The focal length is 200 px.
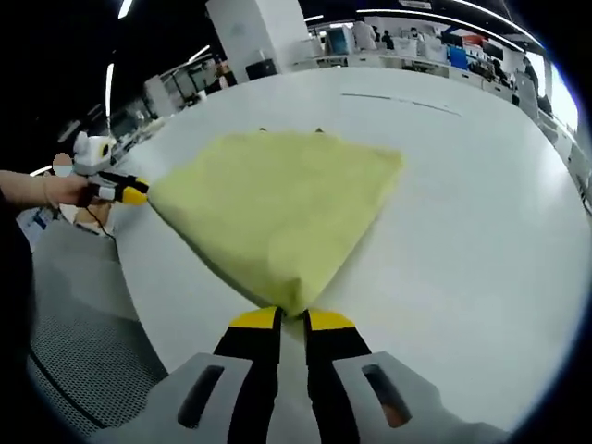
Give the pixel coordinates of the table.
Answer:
[462,232]

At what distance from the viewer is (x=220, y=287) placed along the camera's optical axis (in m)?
0.149

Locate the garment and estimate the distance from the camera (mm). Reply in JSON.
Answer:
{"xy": [277, 208], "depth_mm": 170}

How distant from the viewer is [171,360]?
0.363ft

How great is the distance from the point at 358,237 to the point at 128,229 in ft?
1.211

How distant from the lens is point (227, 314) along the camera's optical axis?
0.132m

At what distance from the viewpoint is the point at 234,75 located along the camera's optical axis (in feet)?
8.461

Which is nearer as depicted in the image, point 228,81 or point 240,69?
point 240,69

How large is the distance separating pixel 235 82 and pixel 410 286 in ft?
12.757

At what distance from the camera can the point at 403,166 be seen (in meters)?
0.185

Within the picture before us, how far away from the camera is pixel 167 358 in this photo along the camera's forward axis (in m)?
0.112

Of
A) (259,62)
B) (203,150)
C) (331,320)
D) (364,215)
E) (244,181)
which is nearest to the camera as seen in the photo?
(331,320)

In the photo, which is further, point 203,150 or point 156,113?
point 156,113

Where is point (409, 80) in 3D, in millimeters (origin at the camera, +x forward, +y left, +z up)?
(453, -407, 498)

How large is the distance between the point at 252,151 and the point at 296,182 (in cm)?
12.2

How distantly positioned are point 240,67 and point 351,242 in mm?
3511

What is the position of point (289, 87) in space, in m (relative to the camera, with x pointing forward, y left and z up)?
(0.592, 0.012, 0.495)

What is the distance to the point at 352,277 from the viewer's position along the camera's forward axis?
12.8 centimetres

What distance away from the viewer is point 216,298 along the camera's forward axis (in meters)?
0.143
